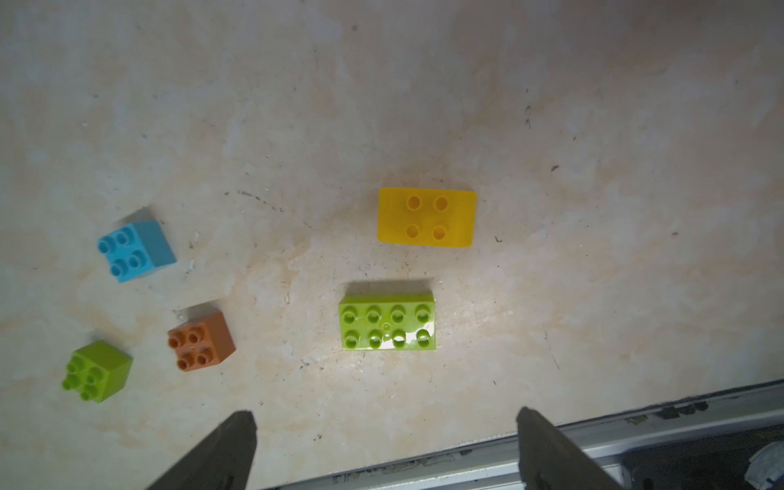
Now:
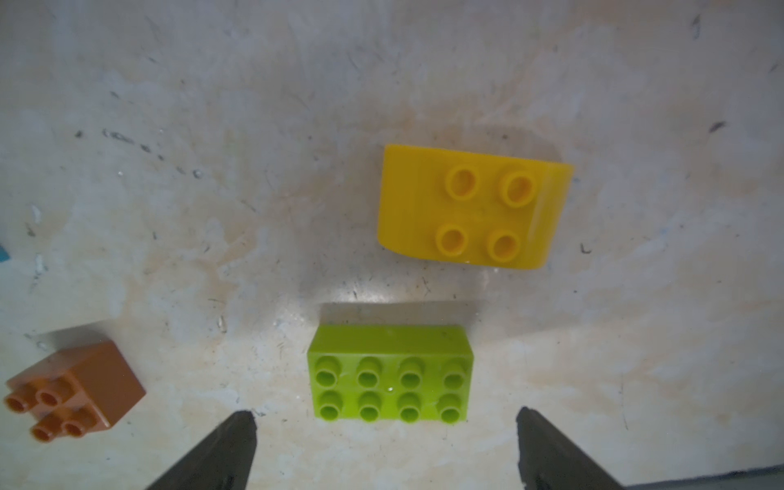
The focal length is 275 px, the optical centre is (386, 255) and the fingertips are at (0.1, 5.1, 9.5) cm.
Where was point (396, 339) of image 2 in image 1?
[390, 298]
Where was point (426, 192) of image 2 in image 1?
[397, 208]
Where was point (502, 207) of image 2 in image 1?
[435, 213]
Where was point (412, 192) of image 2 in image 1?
[391, 209]
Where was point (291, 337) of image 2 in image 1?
[328, 305]
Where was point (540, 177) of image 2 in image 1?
[451, 197]
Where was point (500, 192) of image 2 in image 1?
[433, 205]
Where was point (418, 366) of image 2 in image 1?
[401, 308]
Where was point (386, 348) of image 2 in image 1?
[383, 300]
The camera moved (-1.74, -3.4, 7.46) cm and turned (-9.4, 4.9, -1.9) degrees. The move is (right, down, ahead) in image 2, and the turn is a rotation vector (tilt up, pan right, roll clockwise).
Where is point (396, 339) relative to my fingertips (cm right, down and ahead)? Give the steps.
In image 1: (390, 298)
Lens distortion: small
Without the rotation = (390, 298) rotated by (9.4, -4.9, 1.9) degrees = (366, 252)
Shift in y = 252 - 339 = -87 px
Pixels from centre = 252 - 255 = -3 px
Depth = (focal length * move down - pixels from centre * move ahead) / shift = (275 * (-3.4) - (-3) * 7.46) / (-87) = (-935 - (-22.38)) / (-87) = -912.62 / (-87) = 10.5 cm
Right of the camera ~ 0.4 cm
Down from the camera ~ 3.0 cm
Offset = (right, down, depth) - fingertips = (0.4, 3.0, 10.5) - (0.1, 5.1, 9.5) = (0.3, -2.1, 1.0) cm
Is that point where the fingertips would close? no
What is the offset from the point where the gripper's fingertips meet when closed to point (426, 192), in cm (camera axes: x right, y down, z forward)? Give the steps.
In image 1: (397, 208)
Lens distortion: small
Without the rotation = (397, 208) rotated by (9.4, -4.9, 1.9) degrees = (376, 160)
Shift in x = 376 - 426 = -50 px
Pixels from centre = 376 - 386 = -10 px
Depth = (focal length * move right - pixels from centre * move ahead) / shift = (275 * (-1.74) - (-10) * 7.46) / (-50) = (-478.5 - (-74.6)) / (-50) = -403.9 / (-50) = 8.1 cm
Right of the camera ~ 1.1 cm
Down from the camera ~ -1.7 cm
Offset = (right, down, depth) - fingertips = (1.1, -1.7, 8.1) - (0.1, 5.1, 9.5) = (1.0, -6.8, -1.4) cm
Is that point where the fingertips would close? no
